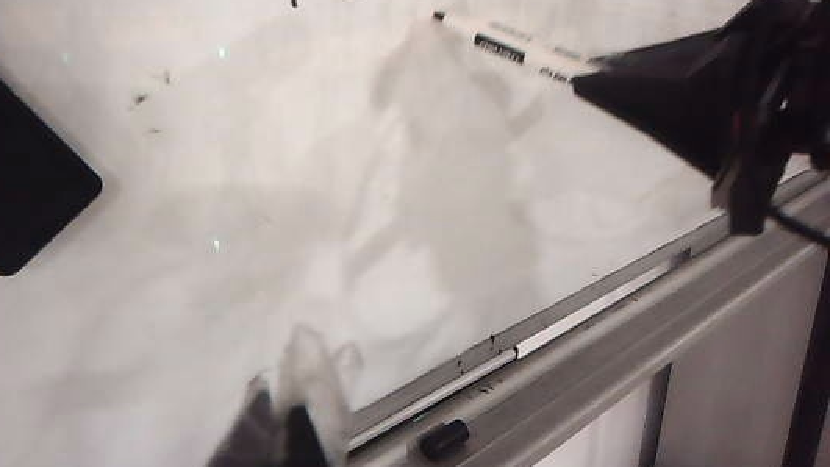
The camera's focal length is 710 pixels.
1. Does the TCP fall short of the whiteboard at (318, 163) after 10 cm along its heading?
Yep
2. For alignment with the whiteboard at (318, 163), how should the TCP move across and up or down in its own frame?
Left by 0.6 cm, down by 11.4 cm
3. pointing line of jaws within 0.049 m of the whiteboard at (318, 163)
Nope
